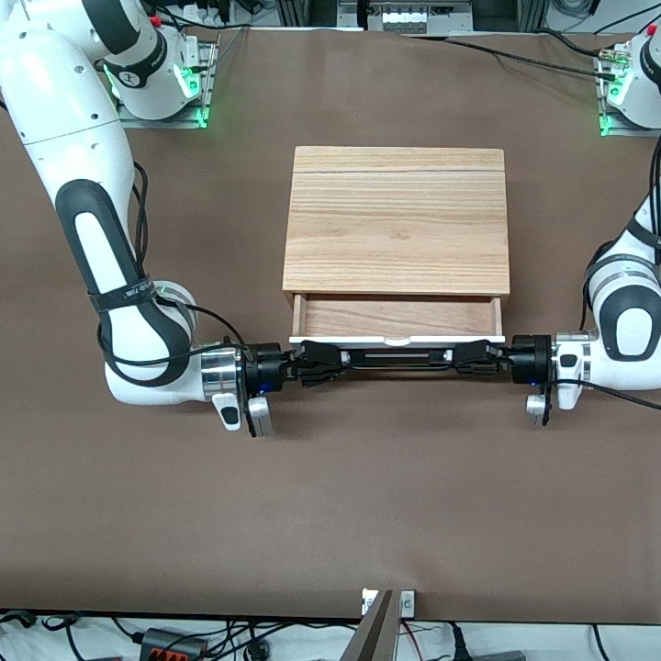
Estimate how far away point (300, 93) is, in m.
1.291
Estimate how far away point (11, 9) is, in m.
0.676
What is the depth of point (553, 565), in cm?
98.5
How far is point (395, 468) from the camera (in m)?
1.035
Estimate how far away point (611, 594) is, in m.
0.973
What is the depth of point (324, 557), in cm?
98.9
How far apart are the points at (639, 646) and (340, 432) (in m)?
0.592
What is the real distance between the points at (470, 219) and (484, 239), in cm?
4.0
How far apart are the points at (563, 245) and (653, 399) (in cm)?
33.5
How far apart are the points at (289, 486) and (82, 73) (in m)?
0.680
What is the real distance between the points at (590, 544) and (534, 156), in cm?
75.8
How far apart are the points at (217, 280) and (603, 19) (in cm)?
187.9
